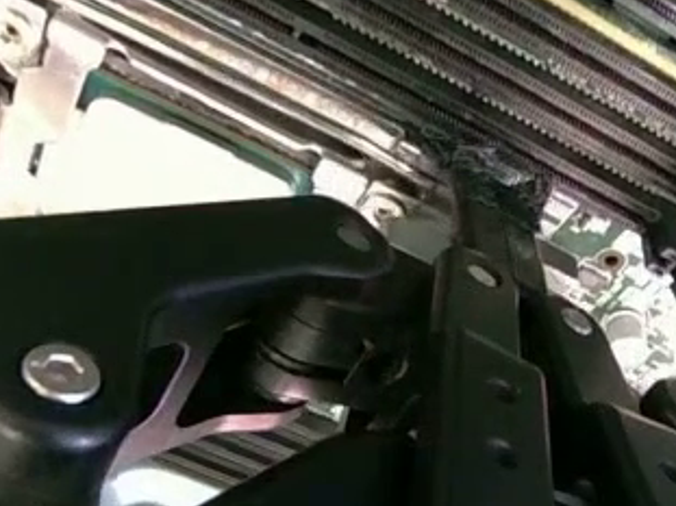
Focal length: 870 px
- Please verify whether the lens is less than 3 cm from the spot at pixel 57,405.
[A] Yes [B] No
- [B] No
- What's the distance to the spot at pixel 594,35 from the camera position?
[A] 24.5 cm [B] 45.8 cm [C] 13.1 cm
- [C] 13.1 cm
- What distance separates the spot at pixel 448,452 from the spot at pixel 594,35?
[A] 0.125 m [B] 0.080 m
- [B] 0.080 m
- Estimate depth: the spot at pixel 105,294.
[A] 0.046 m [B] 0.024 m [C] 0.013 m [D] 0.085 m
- [D] 0.085 m
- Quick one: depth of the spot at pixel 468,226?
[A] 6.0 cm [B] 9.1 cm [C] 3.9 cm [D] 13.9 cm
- [D] 13.9 cm
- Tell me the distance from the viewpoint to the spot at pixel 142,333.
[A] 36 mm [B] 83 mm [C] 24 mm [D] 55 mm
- [B] 83 mm
